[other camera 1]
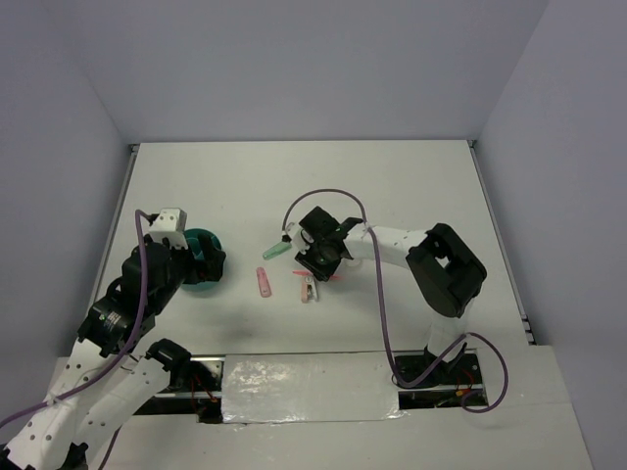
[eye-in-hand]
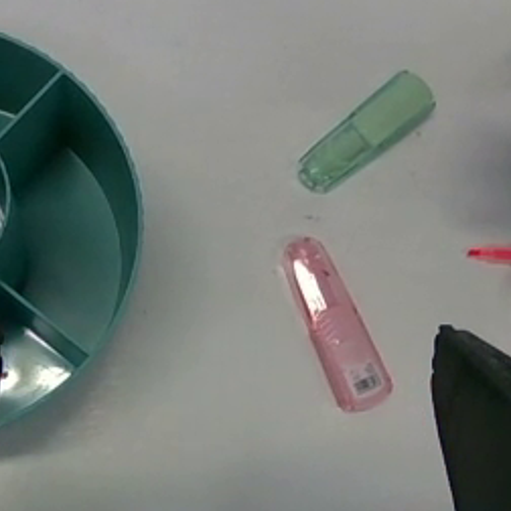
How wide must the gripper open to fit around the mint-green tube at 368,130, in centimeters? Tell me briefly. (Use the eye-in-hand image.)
About 2.5 cm, judging by the image.
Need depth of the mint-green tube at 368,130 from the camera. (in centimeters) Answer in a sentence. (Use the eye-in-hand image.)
The depth is 40.3 cm.
